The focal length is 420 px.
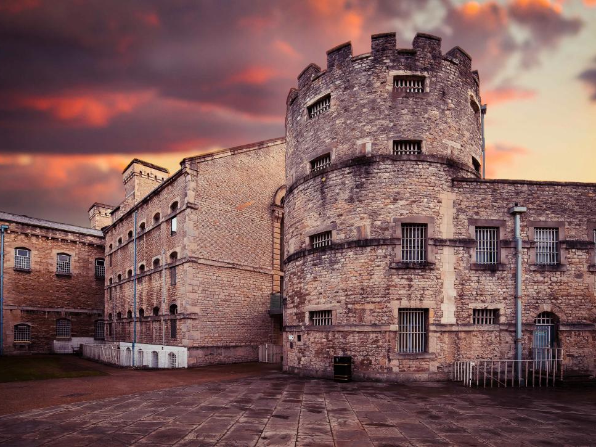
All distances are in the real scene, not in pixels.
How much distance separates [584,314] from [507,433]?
10.8 metres

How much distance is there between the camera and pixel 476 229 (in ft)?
57.0

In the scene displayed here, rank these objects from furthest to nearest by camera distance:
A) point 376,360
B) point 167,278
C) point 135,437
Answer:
point 167,278 > point 376,360 > point 135,437

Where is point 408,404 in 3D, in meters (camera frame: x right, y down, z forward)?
(3.07, 5.01, 11.67)

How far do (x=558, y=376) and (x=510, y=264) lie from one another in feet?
14.4

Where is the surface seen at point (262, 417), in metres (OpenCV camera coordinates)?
(-0.87, 4.68, 10.21)

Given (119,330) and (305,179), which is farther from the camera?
(119,330)

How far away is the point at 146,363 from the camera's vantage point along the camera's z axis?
26051 mm

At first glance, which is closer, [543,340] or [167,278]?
[543,340]

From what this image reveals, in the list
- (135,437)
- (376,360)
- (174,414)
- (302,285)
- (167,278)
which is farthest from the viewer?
(167,278)

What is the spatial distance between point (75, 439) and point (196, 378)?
9910 millimetres

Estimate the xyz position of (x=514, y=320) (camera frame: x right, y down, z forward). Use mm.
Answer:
(8499, 3790, 16558)

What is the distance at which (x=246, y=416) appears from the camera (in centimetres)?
1025

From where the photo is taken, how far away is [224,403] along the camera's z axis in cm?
1188

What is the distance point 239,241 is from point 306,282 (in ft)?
30.2

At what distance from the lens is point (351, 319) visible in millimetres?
16992

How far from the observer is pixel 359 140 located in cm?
1796

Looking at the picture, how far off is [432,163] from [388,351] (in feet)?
25.5

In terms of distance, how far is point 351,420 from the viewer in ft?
32.4

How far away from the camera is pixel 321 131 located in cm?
1935

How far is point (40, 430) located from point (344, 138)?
571 inches

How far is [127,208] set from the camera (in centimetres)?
4017

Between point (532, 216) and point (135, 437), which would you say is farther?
point (532, 216)
